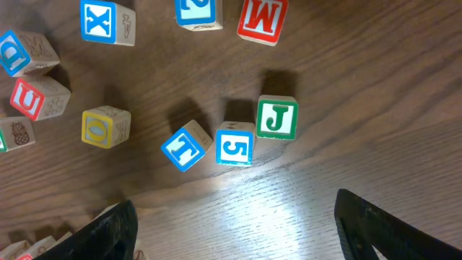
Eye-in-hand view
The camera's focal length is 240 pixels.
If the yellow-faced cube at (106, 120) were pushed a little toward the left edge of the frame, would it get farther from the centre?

Yes.

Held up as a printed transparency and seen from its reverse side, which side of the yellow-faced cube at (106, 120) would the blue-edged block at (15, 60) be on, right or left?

Right.

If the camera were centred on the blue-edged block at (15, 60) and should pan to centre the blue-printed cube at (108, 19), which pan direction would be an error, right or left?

Left.

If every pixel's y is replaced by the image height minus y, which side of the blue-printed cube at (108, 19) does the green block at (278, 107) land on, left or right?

Right.

